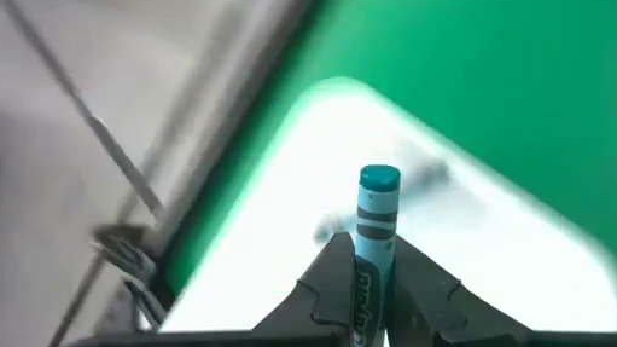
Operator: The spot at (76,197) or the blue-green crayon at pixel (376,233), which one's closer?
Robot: The blue-green crayon at pixel (376,233).
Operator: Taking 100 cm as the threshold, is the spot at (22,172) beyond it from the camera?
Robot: Yes.
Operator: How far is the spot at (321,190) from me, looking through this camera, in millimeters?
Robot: 254 mm.
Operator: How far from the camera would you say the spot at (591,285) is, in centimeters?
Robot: 17 cm.
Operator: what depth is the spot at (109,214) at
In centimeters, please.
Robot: 182 cm.
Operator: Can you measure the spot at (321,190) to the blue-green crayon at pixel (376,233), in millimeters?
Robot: 174 mm.
